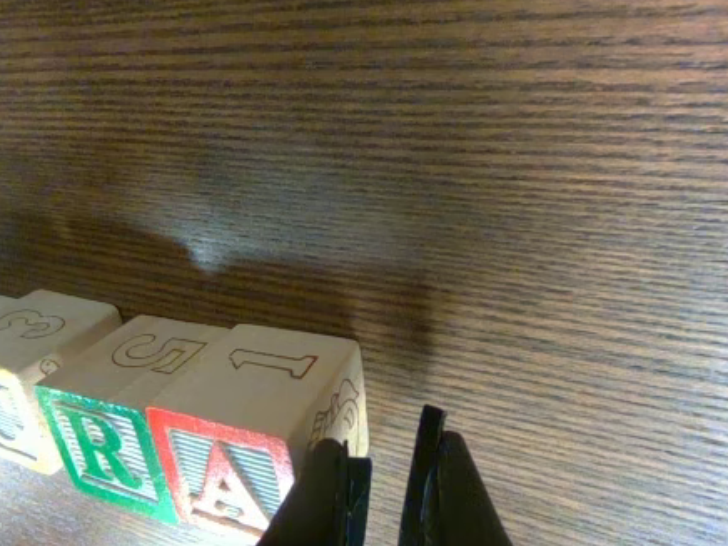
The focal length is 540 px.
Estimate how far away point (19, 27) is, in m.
0.113
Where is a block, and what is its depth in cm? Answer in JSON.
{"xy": [19, 344], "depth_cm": 12.1}
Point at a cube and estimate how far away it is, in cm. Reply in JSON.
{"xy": [271, 396], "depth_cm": 9.5}
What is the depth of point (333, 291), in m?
0.109
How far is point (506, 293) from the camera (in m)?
0.094
